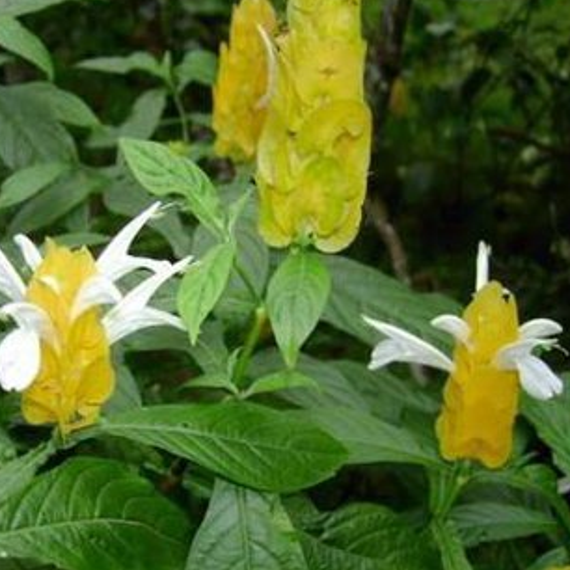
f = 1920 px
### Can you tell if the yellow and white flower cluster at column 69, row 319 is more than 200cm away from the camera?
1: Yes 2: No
2

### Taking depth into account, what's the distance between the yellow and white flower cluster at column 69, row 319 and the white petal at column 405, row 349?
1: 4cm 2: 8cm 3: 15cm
3

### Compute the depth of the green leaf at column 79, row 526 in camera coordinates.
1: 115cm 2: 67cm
2

